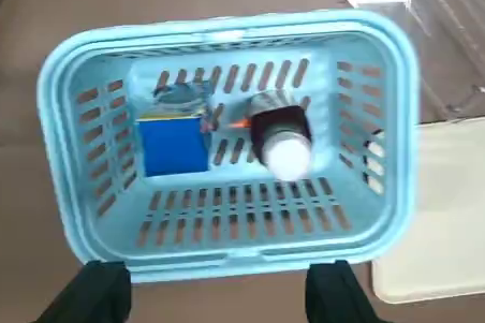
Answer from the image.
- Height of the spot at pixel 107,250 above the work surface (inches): 6.5
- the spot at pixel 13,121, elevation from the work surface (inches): 0.0
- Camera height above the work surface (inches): 20.8
